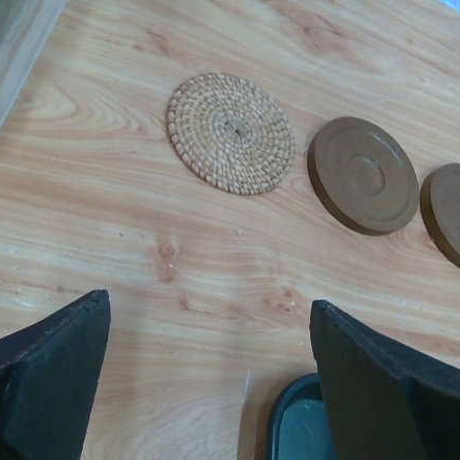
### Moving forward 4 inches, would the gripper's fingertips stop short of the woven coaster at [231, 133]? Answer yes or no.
Yes.

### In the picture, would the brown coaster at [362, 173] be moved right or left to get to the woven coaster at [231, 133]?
left

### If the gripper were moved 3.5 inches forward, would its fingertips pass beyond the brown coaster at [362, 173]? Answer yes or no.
No.

